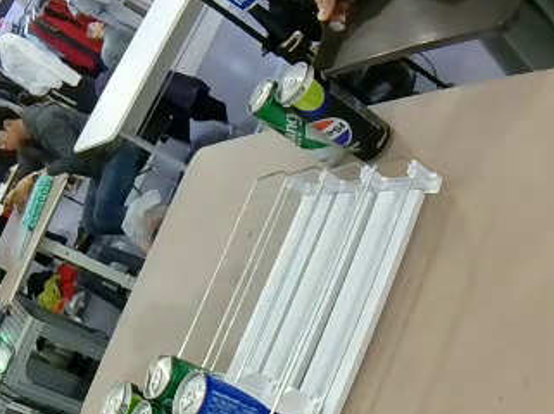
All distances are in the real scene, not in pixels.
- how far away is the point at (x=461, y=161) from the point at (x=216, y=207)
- around 516 mm
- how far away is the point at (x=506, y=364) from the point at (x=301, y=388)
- around 245 mm
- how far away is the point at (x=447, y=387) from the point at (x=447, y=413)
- around 23 mm
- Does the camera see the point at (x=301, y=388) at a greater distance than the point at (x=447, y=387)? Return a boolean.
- true
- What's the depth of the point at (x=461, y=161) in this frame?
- around 621 mm
